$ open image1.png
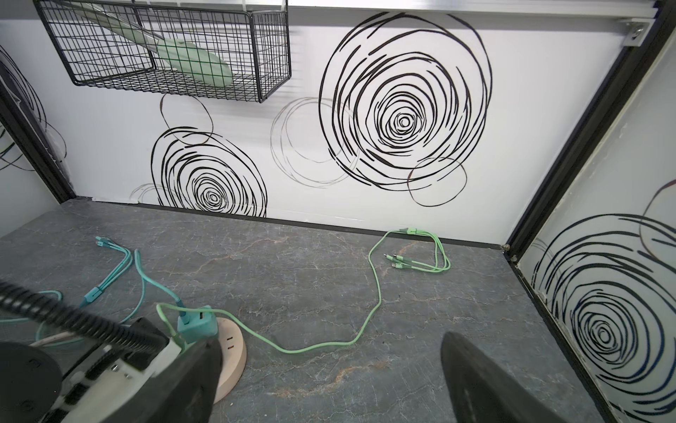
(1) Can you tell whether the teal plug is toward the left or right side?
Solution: Left
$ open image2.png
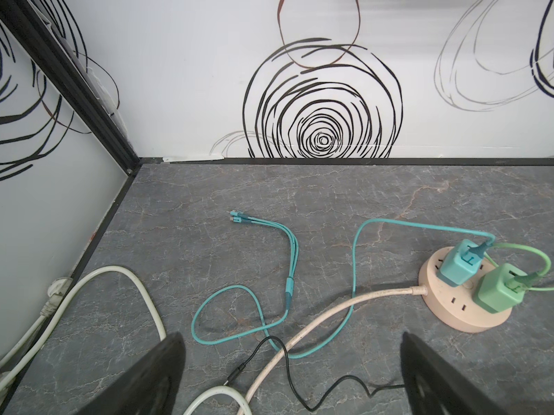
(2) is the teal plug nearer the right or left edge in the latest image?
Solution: Right
